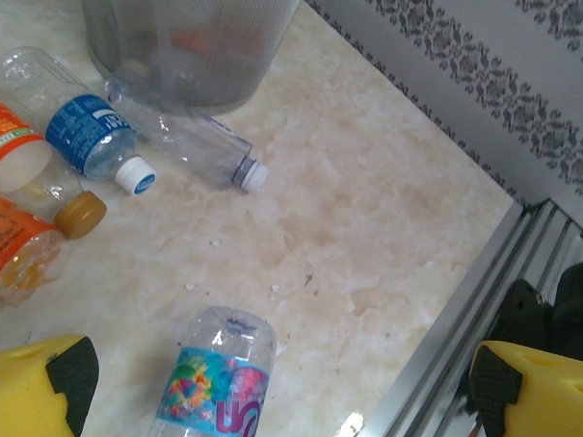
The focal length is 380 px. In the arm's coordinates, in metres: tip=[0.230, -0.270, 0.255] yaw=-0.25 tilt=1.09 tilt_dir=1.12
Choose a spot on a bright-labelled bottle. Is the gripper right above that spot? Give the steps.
Bright-labelled bottle: at (211, 405)
Going straight down, the gripper lands at: (177, 424)
Error right in the image: about 0.019 m
Error up in the image: about 0.010 m
Image right, in the arm's axes = (cos(yaw), sin(yaw)) = (cos(-0.25), sin(-0.25)) = (0.969, -0.247)
Image up, in the arm's axes = (-sin(yaw), cos(yaw)) = (0.247, 0.969)
Move = error right * image right + error up * image up = 0.019 * (0.969, -0.247) + 0.010 * (0.247, 0.969) = (0.021, 0.005) m
New position = tip + move = (0.230, -0.270) + (0.021, 0.005) = (0.251, -0.265) m
Distance to move = sqrt(0.021^2 + 0.005^2) = 0.022 m
Lined up (within 0.02 m)? 0.022 >= 0.02, so no
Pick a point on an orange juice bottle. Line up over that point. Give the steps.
Orange juice bottle: at (22, 246)
Going straight down, the gripper lands at: (177, 424)
Error right in the image: about -0.118 m
Error up in the image: about 0.099 m
Image right, in the arm's axes = (cos(yaw), sin(yaw)) = (cos(-0.25), sin(-0.25)) = (0.969, -0.247)
Image up, in the arm's axes = (-sin(yaw), cos(yaw)) = (0.247, 0.969)
Move = error right * image right + error up * image up = -0.118 * (0.969, -0.247) + 0.099 * (0.247, 0.969) = (-0.090, 0.125) m
New position = tip + move = (0.230, -0.270) + (-0.090, 0.125) = (0.140, -0.145) m
Distance to move = sqrt((-0.090)^2 + 0.125^2) = 0.154 m
Lined up before the move (within 0.02 m)? 0.154 >= 0.02, so no
